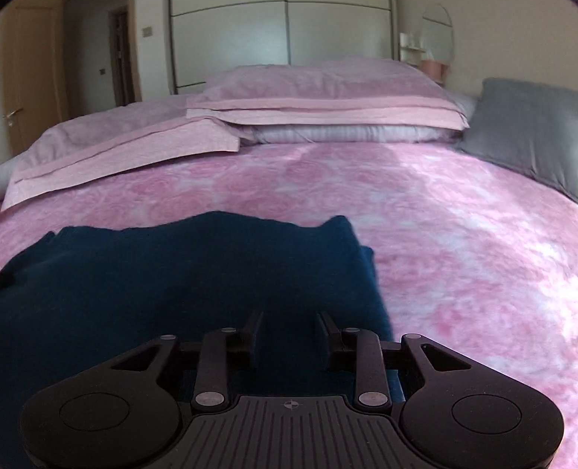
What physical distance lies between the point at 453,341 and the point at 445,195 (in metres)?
0.31

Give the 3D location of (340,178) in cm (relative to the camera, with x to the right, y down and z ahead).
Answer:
(8.9, -9.7, 47.2)

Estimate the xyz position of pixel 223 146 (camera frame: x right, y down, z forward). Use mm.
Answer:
(-148, -201, 595)

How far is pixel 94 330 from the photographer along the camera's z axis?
139 mm

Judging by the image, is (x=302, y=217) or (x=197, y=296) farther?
(x=302, y=217)

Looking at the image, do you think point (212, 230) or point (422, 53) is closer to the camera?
point (212, 230)

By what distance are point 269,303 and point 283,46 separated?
85.96 inches

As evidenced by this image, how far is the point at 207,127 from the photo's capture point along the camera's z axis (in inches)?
23.26

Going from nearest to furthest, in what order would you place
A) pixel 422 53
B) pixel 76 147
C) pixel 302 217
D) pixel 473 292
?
1. pixel 473 292
2. pixel 302 217
3. pixel 76 147
4. pixel 422 53

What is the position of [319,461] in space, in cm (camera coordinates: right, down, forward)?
(0.5, 4.0, 3.7)

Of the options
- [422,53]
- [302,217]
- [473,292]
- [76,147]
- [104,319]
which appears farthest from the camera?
[422,53]

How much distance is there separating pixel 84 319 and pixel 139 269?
0.188 ft

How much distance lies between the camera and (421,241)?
282 mm

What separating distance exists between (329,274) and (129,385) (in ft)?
0.44

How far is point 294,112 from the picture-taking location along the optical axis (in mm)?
648

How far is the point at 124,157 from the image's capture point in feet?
1.88

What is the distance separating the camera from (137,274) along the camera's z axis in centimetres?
17.9

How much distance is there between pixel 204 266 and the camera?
0.18m

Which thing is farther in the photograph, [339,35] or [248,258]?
[339,35]

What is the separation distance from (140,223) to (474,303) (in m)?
0.43

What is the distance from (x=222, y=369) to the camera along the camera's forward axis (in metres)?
0.07

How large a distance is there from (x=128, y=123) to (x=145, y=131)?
3.45 inches

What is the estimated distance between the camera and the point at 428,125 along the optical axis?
2.197 ft
